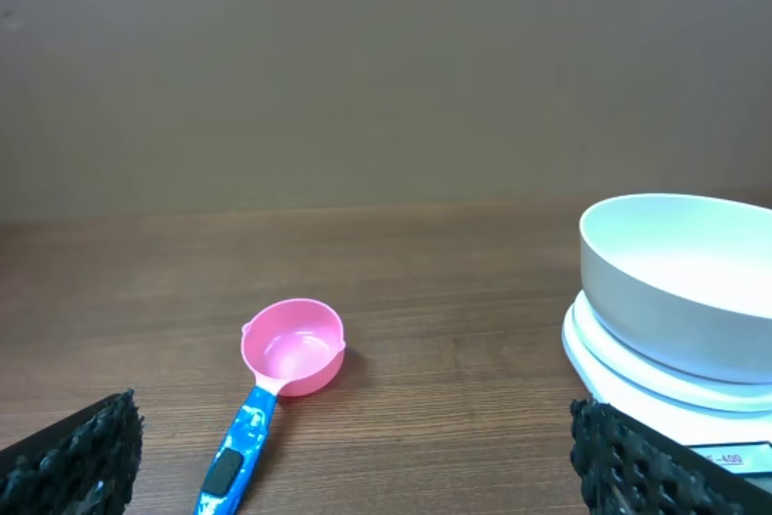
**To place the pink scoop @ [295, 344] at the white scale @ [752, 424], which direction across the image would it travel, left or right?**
Right

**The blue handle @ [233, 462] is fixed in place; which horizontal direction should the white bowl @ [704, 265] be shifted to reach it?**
Left

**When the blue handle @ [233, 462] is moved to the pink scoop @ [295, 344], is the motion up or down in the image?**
Up

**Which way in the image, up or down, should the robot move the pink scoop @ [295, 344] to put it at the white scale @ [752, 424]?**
Down

